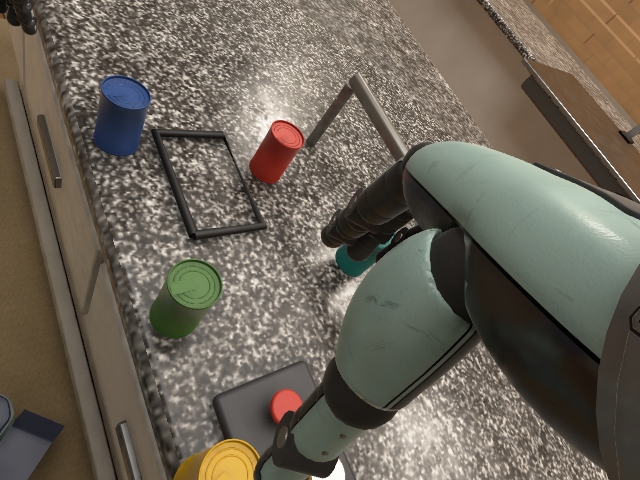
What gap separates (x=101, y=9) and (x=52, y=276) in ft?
2.807

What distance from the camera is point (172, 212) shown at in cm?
55.8

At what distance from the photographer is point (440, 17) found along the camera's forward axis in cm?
244.5

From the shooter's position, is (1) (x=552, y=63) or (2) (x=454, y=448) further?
(1) (x=552, y=63)

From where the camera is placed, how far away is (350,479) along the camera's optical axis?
0.471 m

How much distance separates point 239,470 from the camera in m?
0.357

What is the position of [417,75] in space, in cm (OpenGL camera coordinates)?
(29.9, 50.4, -124.6)

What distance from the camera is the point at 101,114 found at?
20.19 inches

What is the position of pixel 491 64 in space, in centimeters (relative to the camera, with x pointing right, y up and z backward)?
(95.0, 97.2, -225.3)

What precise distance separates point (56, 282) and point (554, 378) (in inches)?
56.52

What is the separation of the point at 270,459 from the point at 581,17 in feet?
10.350

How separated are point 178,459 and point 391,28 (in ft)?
4.458

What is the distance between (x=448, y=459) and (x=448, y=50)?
2.426m

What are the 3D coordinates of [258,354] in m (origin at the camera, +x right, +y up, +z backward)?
(-0.078, -0.145, -0.515)

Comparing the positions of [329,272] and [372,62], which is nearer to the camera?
[329,272]

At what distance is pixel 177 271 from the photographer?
42.3cm

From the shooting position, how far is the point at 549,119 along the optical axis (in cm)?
185.3

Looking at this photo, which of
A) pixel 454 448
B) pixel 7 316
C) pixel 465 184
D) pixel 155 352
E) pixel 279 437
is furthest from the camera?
pixel 7 316

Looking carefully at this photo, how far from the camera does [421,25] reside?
255.0 centimetres

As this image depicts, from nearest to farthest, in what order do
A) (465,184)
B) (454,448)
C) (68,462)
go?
(465,184) → (454,448) → (68,462)

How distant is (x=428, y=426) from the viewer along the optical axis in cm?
59.0

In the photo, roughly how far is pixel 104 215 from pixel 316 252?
0.306m

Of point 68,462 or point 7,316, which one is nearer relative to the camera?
point 68,462
